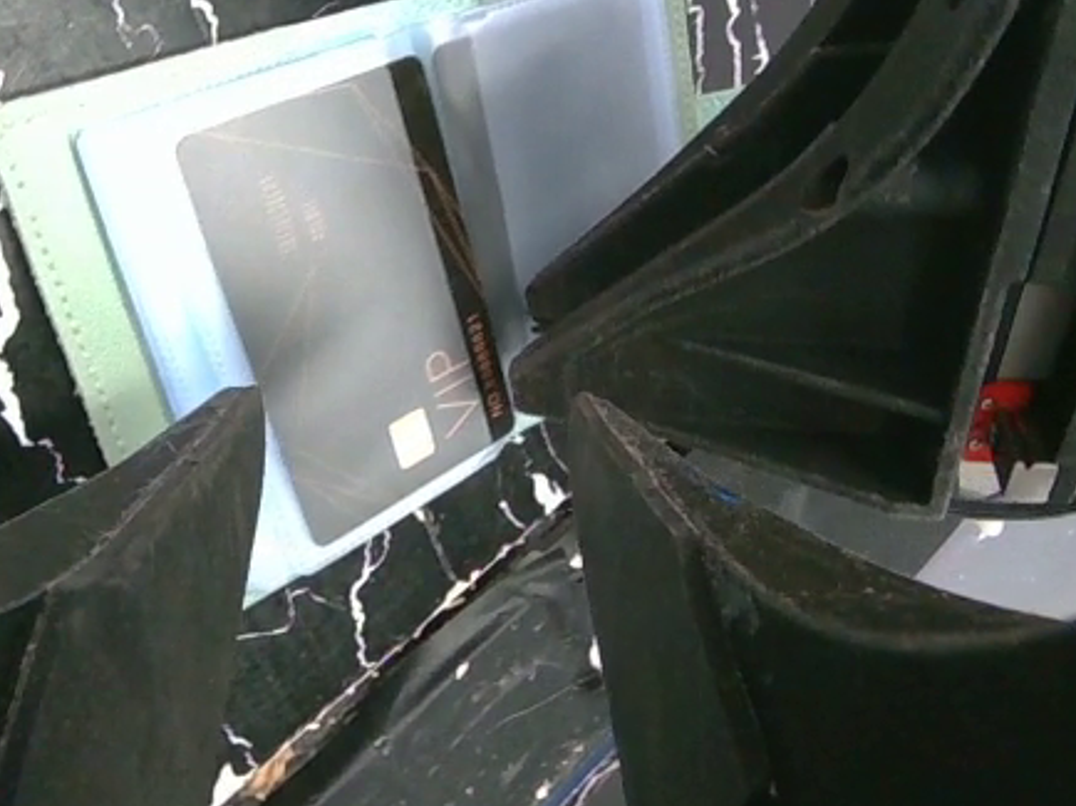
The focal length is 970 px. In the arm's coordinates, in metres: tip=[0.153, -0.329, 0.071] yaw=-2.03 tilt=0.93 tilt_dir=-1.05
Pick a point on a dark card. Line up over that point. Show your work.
Dark card: pixel (348, 296)
Where the gripper would land: (276, 369)
Offset right in the picture ≈ 0.014 m
Offset up in the picture ≈ 0.012 m
Picture right, in the arm's axes = (cos(yaw), sin(yaw)) = (cos(-2.03), sin(-2.03)) = (-0.443, -0.896)
Picture up, in the arm's axes = (-sin(yaw), cos(yaw)) = (0.896, -0.443)
Move = offset right × picture right + offset up × picture up = 0.014 × (-0.443, -0.896) + 0.012 × (0.896, -0.443) = (0.005, -0.018) m
Goal = tip + move = (0.153, -0.329) + (0.005, -0.018) = (0.158, -0.347) m
Length of the move = √(0.005² + (-0.018)²) = 0.019 m
Already lined up (within 0.02 m)? 0.019 < 0.02, so yes
